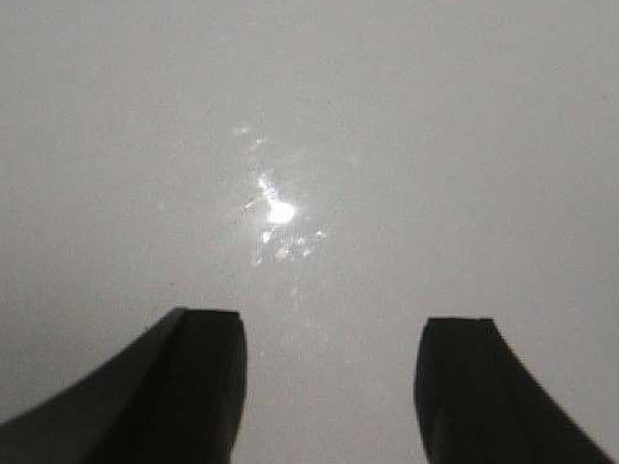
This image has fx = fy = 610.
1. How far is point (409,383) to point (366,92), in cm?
20.1 centimeters.
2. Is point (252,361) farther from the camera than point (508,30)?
No.
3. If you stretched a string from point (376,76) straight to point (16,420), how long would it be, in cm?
38.1 centimeters.
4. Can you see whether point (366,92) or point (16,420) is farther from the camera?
Point (366,92).
